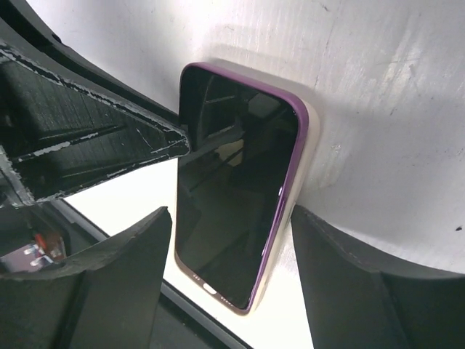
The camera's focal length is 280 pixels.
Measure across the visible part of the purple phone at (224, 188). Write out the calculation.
Real size ≈ 7.0 cm
Opposite edges: (178, 172), (291, 212)
Size in pixels = √((291 - 178)² + (212 - 172)²) = 120 px
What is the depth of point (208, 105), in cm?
14.0
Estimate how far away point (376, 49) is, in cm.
10.7
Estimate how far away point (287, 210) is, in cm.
14.3
